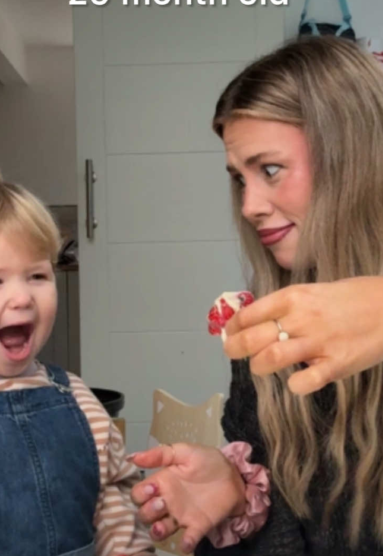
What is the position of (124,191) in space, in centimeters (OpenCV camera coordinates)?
(-24, -31, 338)

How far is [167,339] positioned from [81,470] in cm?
225

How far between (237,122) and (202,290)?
2254 millimetres

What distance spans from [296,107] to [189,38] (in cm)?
236

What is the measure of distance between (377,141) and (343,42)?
0.15 metres

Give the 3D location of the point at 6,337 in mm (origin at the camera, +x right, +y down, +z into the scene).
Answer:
(-225, 72, 1133)

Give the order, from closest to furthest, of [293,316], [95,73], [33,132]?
[293,316]
[95,73]
[33,132]

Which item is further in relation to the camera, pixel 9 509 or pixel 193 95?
pixel 193 95

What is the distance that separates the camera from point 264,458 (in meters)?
1.19

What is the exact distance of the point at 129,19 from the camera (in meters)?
3.40

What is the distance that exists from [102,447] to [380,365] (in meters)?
0.36

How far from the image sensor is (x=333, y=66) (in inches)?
44.7

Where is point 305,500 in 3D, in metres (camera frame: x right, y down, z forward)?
(0.14, 0.27, 1.14)

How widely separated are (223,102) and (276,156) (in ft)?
0.42

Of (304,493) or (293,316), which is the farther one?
(304,493)

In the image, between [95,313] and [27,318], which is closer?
[27,318]

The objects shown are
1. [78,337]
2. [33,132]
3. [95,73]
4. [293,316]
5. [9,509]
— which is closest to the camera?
[293,316]

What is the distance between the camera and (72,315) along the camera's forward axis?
211 inches

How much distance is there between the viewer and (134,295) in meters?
3.39

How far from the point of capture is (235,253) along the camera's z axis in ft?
11.2

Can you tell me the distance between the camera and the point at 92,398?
120 cm

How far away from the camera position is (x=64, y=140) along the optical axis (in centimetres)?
634

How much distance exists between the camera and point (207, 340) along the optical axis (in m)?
3.36
